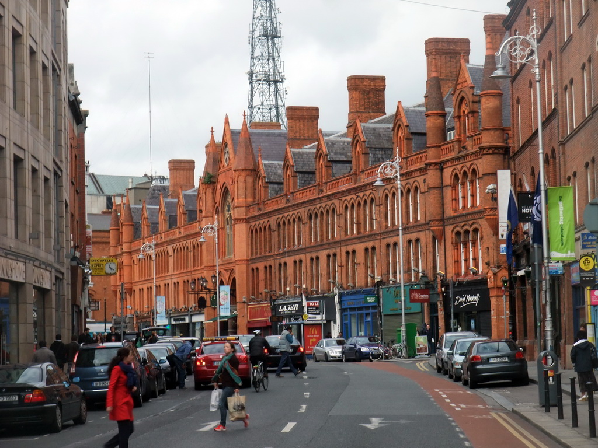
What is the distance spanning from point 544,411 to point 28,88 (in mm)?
19417

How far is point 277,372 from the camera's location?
36.2 metres

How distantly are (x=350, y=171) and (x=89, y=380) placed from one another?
45.2 meters

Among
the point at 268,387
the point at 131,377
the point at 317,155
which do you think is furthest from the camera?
the point at 317,155

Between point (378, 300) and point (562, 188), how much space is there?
33610mm

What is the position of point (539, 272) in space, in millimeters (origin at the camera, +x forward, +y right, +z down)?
(24031, 5603, 1137)

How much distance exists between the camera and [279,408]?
22.9 meters

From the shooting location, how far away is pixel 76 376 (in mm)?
24984

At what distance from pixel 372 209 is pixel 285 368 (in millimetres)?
22015

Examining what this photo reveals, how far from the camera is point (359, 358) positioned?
53469 millimetres

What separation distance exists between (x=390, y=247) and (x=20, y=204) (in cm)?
3325

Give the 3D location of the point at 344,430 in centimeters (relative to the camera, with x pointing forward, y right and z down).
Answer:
(1798, 79, 360)

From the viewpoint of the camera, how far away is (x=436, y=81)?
55.4m

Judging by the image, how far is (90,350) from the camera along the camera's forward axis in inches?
1005

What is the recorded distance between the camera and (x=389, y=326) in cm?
6153

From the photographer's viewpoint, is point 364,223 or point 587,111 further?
point 364,223

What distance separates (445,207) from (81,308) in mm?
20170

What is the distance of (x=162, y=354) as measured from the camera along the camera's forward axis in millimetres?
35094

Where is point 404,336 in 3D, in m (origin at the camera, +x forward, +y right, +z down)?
(53.81, 5.50, 5.87)

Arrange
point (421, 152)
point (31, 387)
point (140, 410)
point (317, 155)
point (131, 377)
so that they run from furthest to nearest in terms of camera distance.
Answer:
point (317, 155)
point (421, 152)
point (140, 410)
point (31, 387)
point (131, 377)

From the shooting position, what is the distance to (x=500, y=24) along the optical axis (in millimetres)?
57031

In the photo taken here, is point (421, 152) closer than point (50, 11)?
No

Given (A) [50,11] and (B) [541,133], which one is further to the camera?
(A) [50,11]
